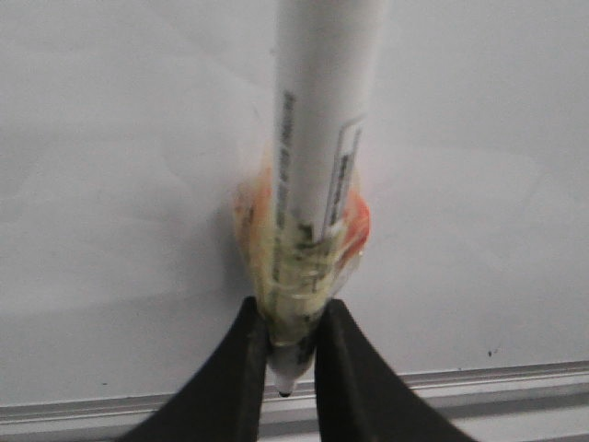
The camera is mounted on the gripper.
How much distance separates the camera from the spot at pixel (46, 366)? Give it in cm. roughly 16.6 cm
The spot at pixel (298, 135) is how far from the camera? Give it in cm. roughly 9.2 cm
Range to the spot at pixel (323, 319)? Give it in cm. roughly 10.2 cm
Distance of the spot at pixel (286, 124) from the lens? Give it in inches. roughly 3.7 in
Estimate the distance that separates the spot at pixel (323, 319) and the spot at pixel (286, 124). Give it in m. roughly 0.044 m
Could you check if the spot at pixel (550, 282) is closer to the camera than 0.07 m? no
